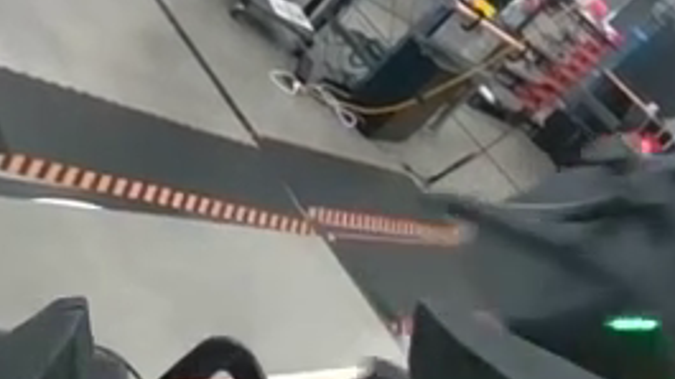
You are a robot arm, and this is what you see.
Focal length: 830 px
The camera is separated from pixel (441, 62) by 14.7 feet.
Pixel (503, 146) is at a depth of 19.5 feet.
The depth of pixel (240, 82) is 12.2 feet.
